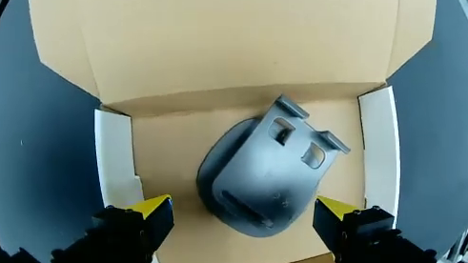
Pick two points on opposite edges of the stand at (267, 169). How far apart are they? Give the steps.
Real span: about 7.5 cm
Endpoints: (224, 134), (308, 203)
Span in the image = sqrt((308 - 224)^2 + (203 - 134)^2) = 109 px
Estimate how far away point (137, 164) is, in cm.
13.4
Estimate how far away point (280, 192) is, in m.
0.123
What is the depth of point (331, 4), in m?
0.078
